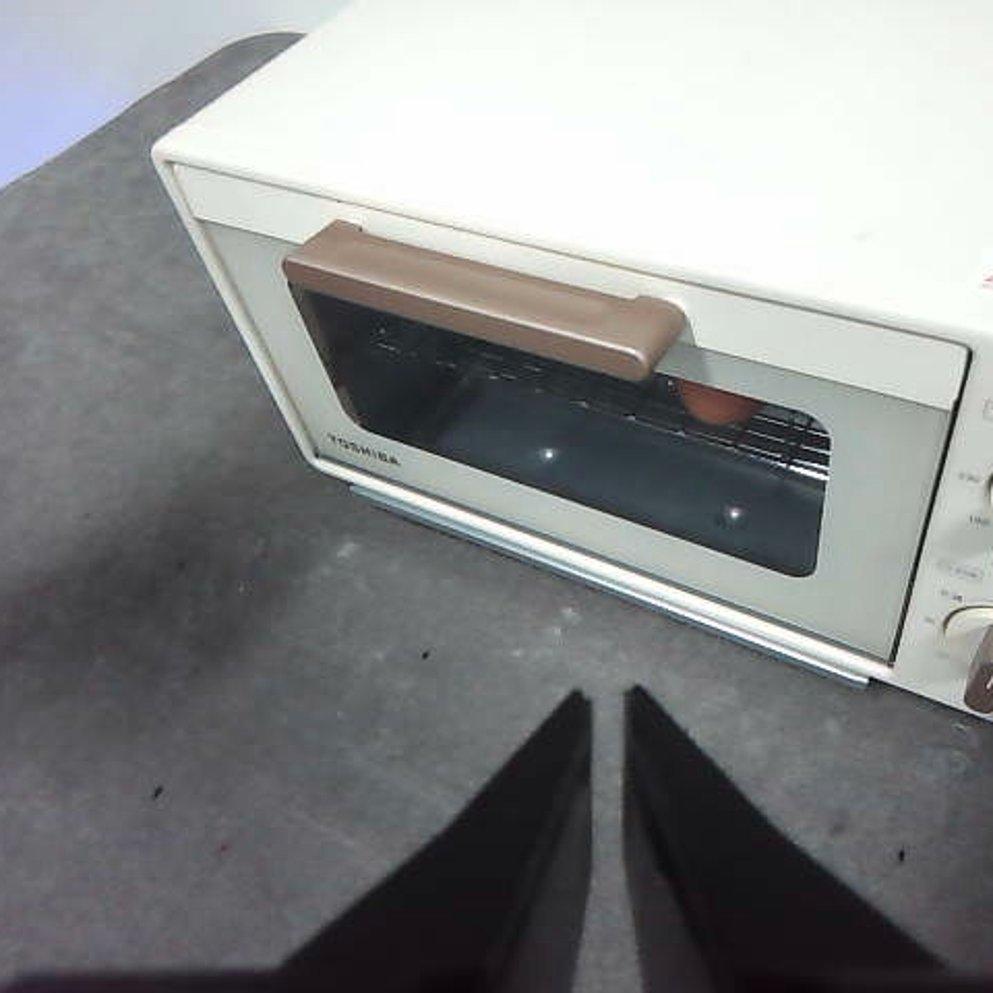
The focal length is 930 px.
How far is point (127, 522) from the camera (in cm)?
49.6
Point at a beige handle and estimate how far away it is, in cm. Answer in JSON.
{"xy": [600, 332], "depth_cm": 26.7}
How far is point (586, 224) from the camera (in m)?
0.28
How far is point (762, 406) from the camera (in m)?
0.34
